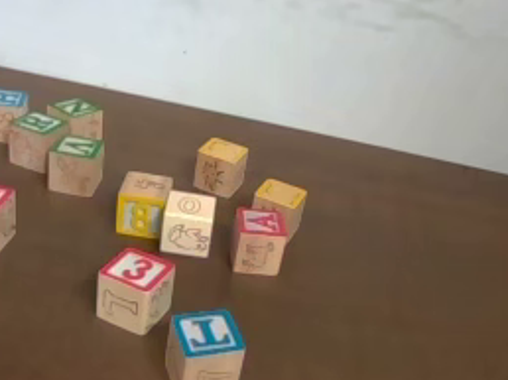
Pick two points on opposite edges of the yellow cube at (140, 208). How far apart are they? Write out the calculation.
Physical size ≈ 4.0 cm
Endpoints: (134, 234), (149, 175)
Apparent size = sqrt((149 - 134)^2 + (234 - 175)^2) = 61 px
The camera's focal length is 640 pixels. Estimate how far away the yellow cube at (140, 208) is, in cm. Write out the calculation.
Depth = focal length * physical size / apparent size = 640 * 4.0 / 61 = 42.0 cm
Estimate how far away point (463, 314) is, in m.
0.42
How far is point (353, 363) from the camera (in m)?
0.36
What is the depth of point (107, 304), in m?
0.34
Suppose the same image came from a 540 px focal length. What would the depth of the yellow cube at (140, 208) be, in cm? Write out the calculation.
Depth = focal length * physical size / apparent size = 540 * 4.0 / 61 = 35.4 cm
